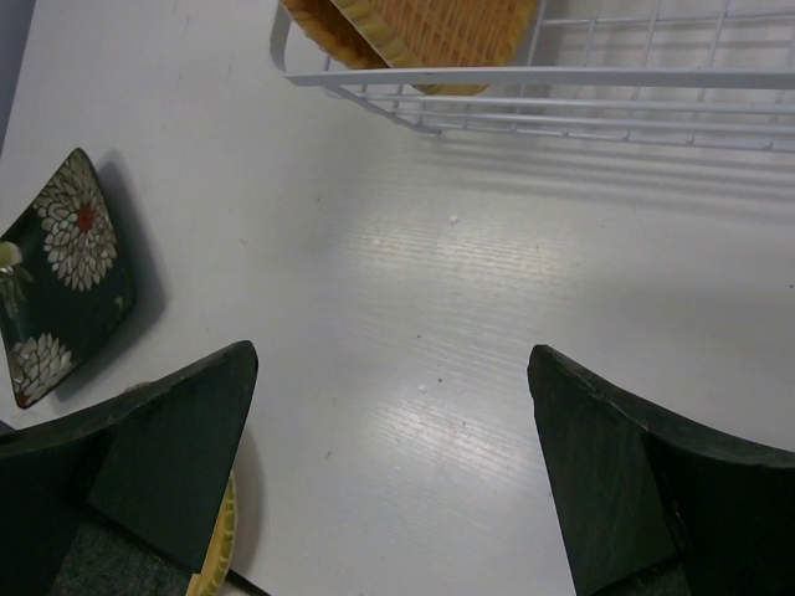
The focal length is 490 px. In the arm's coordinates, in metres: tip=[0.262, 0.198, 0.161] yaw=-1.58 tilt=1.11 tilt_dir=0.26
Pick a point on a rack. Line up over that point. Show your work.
Rack: pixel (680, 73)
Spot straight below the gripper: (524, 365)
Offset right in the picture ~ 0.085 m
Offset up in the picture ~ 0.087 m
Picture right, in the arm's axes = (cos(yaw), sin(yaw)) = (cos(-1.58), sin(-1.58)) = (-0.009, -1.000)
Picture up, in the arm's axes = (-sin(yaw), cos(yaw)) = (1.000, -0.009)
Move = offset right * picture right + offset up * picture up = 0.085 * (-0.009, -1.000) + 0.087 * (1.000, -0.009) = (0.086, -0.086) m
New position = tip + move = (0.262, 0.198) + (0.086, -0.086) = (0.348, 0.112) m
Distance to move = sqrt(0.086**2 + (-0.086)**2) = 0.122 m
Already lined up (within 0.02 m)? 0.122 >= 0.02, so no
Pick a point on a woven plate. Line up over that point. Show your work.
Woven plate: pixel (415, 34)
Spot straight below the gripper: (524, 365)
Offset right in the picture ~ -0.015 m
Offset up in the picture ~ 0.147 m
Picture right, in the arm's axes = (cos(yaw), sin(yaw)) = (cos(-1.58), sin(-1.58)) = (-0.009, -1.000)
Picture up, in the arm's axes = (-sin(yaw), cos(yaw)) = (1.000, -0.009)
Move = offset right * picture right + offset up * picture up = -0.015 * (-0.009, -1.000) + 0.147 * (1.000, -0.009) = (0.147, 0.014) m
New position = tip + move = (0.262, 0.198) + (0.147, 0.014) = (0.409, 0.212) m
Distance to move = sqrt(0.147**2 + 0.014**2) = 0.148 m
Already lined up (within 0.02 m)? 0.148 >= 0.02, so no
